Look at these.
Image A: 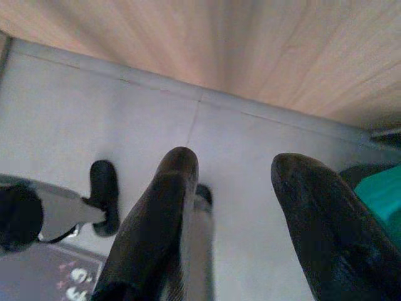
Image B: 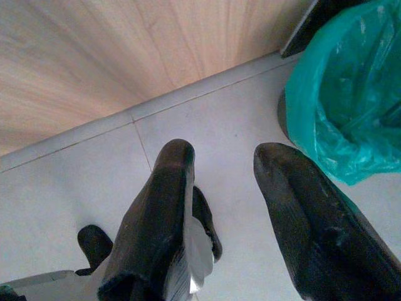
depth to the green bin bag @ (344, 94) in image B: 46.1 cm
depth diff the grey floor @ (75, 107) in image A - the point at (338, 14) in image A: 45.8 cm
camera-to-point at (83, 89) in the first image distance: 68.1 cm
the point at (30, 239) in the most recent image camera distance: 67.4 cm
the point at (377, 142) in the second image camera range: 43.1 cm
